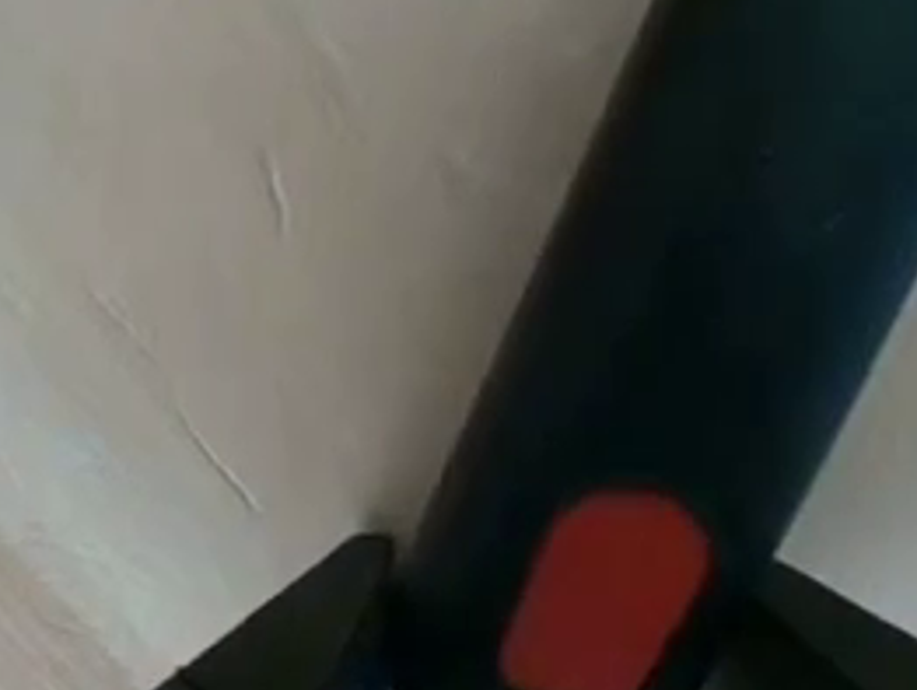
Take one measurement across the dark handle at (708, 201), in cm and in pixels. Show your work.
Real size ≈ 2.5 cm
Opposite edges: (591, 144), (903, 296)
Size in pixels = √((903 - 591)² + (296 - 144)²) = 347 px
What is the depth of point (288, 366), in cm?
9.6
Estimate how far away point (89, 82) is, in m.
0.087
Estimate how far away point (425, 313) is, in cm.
9.4
